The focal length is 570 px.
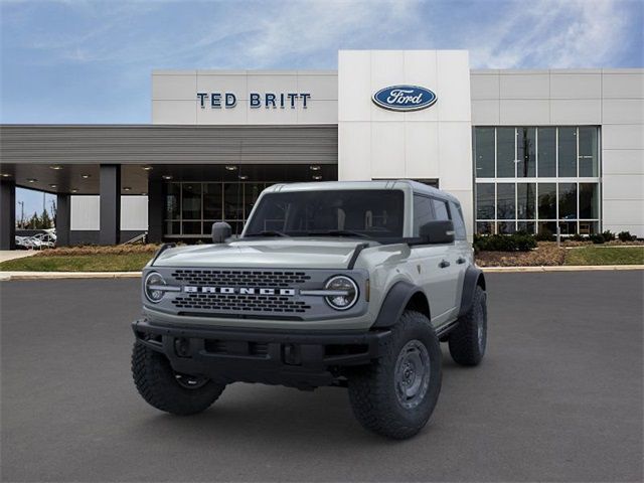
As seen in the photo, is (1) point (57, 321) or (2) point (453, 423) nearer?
(2) point (453, 423)

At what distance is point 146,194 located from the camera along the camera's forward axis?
41781 millimetres

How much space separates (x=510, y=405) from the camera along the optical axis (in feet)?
16.8

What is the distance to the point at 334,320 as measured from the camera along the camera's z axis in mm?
3795

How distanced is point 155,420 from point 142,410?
343 mm

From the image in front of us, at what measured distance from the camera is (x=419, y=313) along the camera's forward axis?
177 inches

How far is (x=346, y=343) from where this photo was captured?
373cm

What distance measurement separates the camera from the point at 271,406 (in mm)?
5148

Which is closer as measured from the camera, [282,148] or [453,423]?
[453,423]

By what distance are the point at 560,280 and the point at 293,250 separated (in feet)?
50.2

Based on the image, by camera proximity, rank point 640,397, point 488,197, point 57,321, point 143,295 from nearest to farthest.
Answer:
point 143,295, point 640,397, point 57,321, point 488,197

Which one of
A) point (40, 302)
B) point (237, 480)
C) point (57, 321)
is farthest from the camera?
point (40, 302)

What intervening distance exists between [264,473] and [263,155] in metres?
22.4

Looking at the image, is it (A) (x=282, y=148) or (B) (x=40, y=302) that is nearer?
(B) (x=40, y=302)

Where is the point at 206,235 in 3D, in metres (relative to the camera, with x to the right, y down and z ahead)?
(-6.77, -0.33, 33.56)

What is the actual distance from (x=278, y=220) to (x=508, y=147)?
30.3 meters

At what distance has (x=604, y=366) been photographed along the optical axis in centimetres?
655

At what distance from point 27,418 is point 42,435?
1.72 ft

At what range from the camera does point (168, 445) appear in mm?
4160

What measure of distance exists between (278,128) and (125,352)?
18.9 meters

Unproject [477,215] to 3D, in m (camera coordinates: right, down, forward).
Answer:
(8.85, -1.46, 32.53)

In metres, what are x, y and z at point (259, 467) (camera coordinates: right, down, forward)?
(-0.41, 1.48, 3.75)

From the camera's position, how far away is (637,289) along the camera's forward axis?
14.6m
